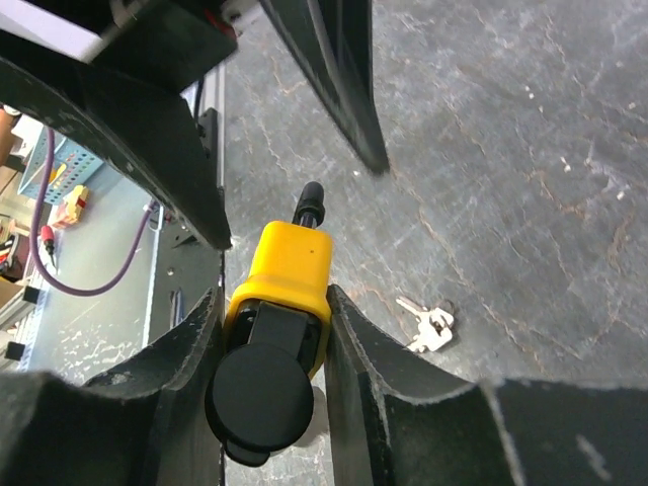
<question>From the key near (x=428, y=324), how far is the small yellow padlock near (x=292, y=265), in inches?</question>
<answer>6.5 in</answer>
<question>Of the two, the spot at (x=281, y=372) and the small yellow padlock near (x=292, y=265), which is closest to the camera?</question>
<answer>The spot at (x=281, y=372)</answer>
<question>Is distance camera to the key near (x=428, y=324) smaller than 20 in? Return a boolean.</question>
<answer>True</answer>
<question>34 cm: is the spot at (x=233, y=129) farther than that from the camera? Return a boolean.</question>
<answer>True</answer>
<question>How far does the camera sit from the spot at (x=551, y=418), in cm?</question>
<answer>3.4 cm</answer>
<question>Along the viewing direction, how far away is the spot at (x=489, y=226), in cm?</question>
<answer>27.1 cm</answer>
